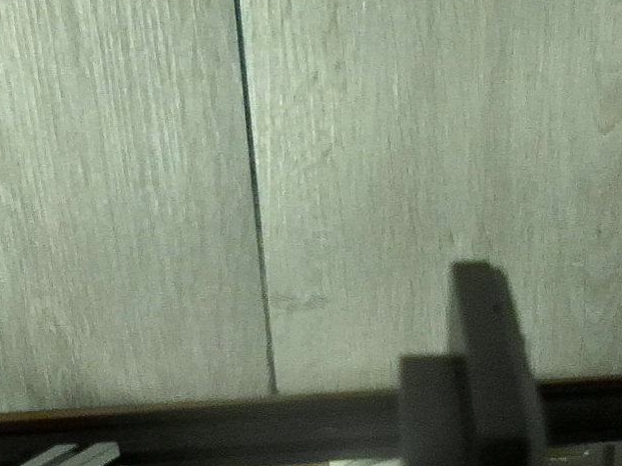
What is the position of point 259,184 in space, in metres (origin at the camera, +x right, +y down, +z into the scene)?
(-0.020, -0.019, 0.430)

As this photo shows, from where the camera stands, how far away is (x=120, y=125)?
41.9 centimetres

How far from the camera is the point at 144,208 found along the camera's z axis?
0.43 m

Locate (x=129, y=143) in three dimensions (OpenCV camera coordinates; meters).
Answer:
(-0.069, -0.034, 0.422)

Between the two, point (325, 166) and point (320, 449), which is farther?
point (320, 449)

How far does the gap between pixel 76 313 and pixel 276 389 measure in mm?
92

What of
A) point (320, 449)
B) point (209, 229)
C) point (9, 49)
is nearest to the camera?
point (9, 49)

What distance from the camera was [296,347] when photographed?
1.528ft

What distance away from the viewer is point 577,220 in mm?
438

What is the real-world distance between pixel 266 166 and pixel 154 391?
0.12 metres

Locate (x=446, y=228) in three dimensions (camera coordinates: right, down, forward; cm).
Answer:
(5.5, -0.2, 43.9)

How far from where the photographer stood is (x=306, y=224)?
1.439 ft

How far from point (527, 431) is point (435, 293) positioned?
343 millimetres

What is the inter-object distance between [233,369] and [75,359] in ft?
0.22

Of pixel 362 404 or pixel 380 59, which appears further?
pixel 362 404

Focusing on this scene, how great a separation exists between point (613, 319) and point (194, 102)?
7.88 inches

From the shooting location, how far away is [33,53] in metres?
0.41

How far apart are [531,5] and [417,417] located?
298mm

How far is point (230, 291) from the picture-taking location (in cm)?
45.3

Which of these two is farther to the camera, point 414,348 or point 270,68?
point 414,348

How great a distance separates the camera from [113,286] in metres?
0.45

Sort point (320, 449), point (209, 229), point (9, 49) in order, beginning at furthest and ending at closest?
point (320, 449)
point (209, 229)
point (9, 49)

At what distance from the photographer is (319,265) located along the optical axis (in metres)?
0.45
